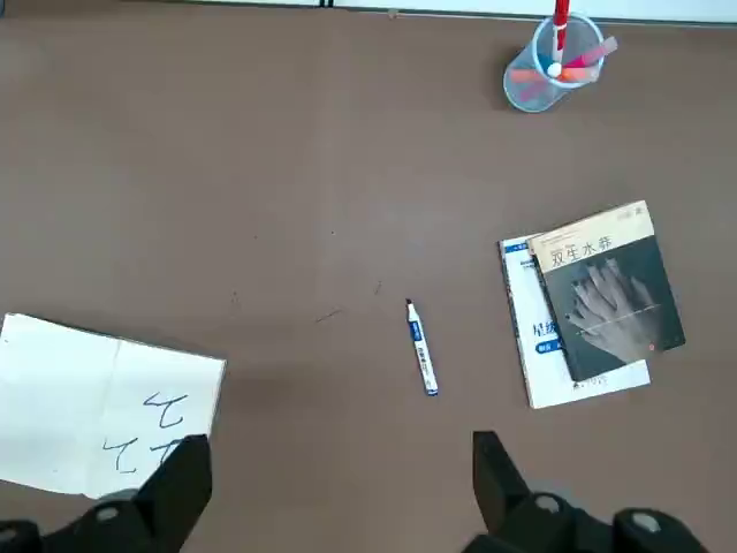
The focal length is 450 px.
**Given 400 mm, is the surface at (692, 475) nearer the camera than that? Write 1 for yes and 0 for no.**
0

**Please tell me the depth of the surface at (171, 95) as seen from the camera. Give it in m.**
Approximately 0.590 m.

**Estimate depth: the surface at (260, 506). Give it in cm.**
Approximately 60.9 cm.

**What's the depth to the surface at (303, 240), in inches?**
Approximately 23.8 in.

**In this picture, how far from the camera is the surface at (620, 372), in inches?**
Approximately 24.4 in.

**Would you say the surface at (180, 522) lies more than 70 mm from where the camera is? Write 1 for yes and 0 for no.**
1

